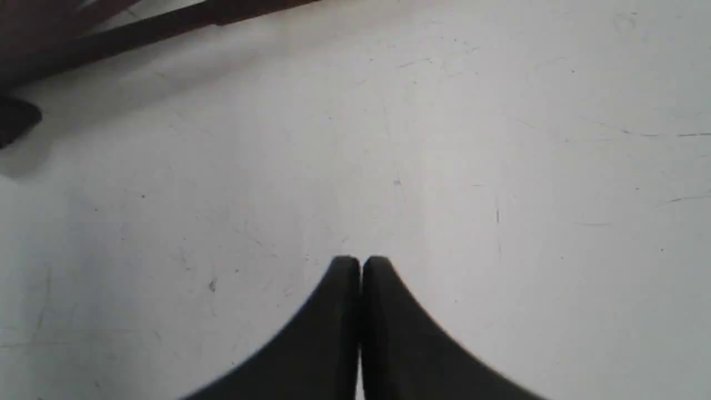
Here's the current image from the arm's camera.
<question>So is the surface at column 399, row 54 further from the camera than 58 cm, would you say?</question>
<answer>no</answer>
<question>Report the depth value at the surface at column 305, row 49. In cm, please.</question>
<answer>23.7 cm</answer>
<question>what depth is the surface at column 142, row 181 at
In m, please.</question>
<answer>0.236 m</answer>
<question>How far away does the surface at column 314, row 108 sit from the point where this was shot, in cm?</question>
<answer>23.9 cm</answer>
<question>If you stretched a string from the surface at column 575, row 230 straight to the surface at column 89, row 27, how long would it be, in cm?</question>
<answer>24.0 cm</answer>
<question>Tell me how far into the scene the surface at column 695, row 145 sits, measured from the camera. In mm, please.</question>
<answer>249 mm</answer>
